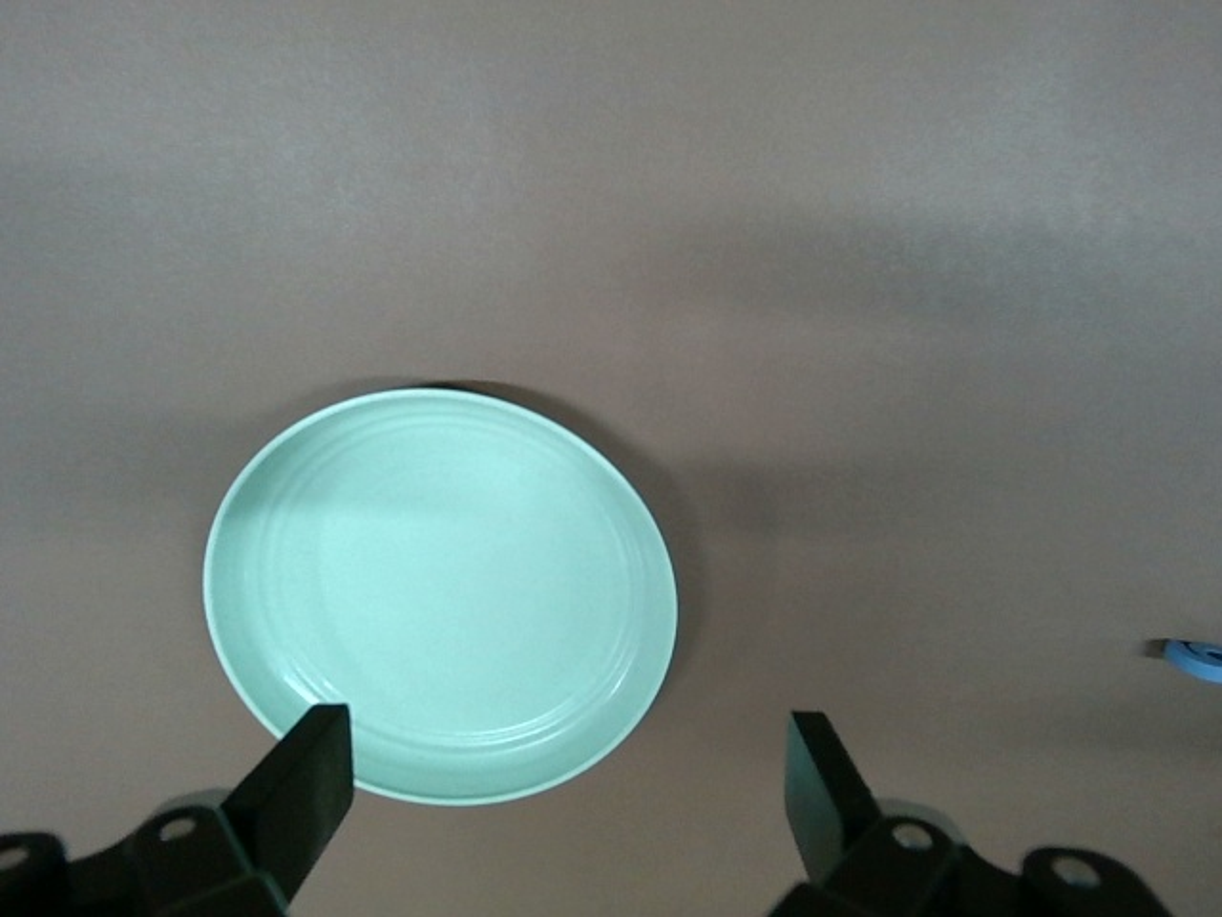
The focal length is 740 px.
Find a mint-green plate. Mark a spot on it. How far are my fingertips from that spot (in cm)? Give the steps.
Where the fingertips would meet: at (570, 746), depth ≈ 16.4 cm
Mint-green plate: at (430, 562), depth ≈ 33.2 cm
Ahead = object depth − fingertip depth = 33.2 − 16.4 = 16.8 cm
Right of the fingertips ≈ -7.3 cm
Down from the fingertips ≈ -1.9 cm
Straight-line distance = √(ahead² + right² + down²) = √(16.8² + (-7.3)² + (-1.9)²) = 18.4 cm
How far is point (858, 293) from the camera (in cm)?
30.2
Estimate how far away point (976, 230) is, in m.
0.296
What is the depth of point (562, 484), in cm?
31.9
